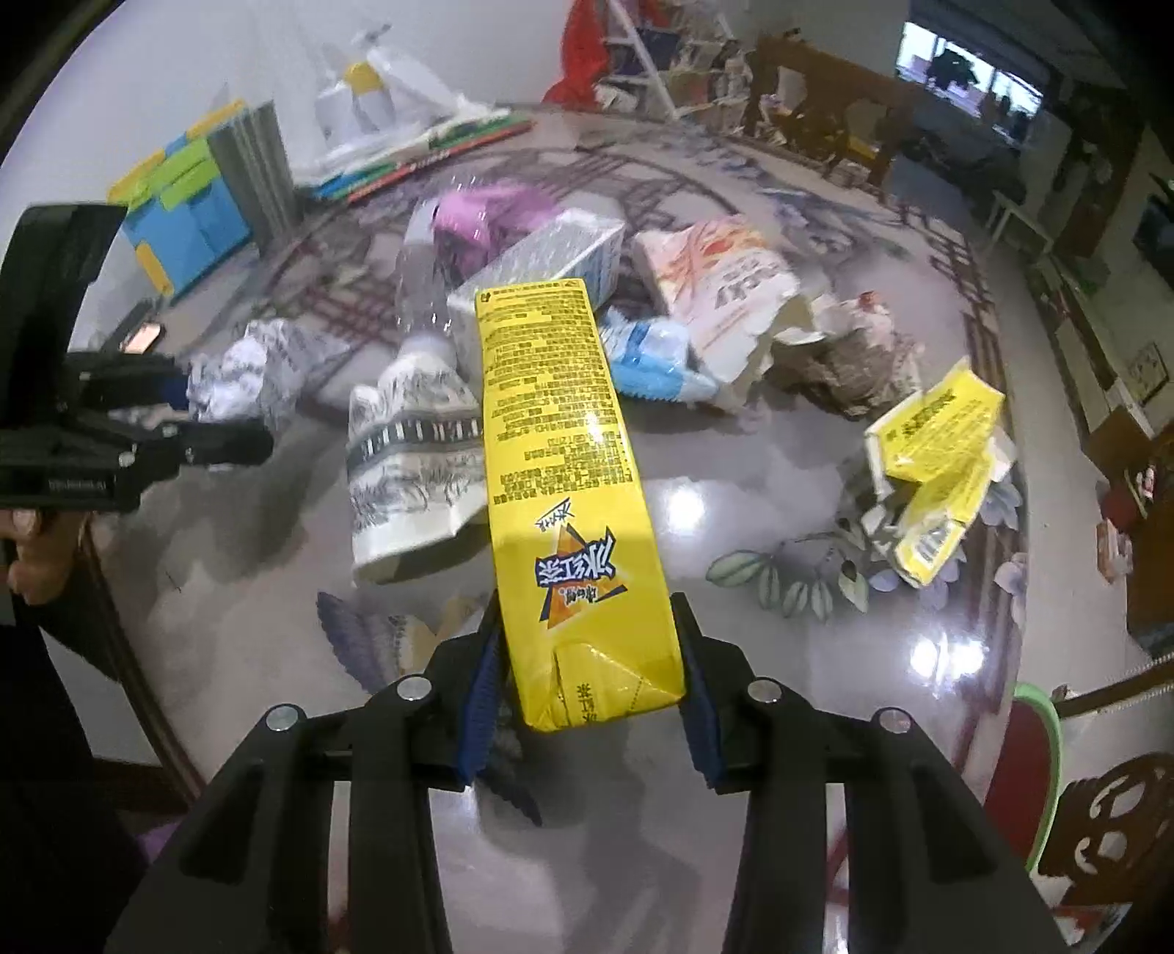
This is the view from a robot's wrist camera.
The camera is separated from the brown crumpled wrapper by 180 mm.
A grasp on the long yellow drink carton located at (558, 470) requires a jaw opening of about 37 mm.
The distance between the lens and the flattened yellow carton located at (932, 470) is 153 mm.
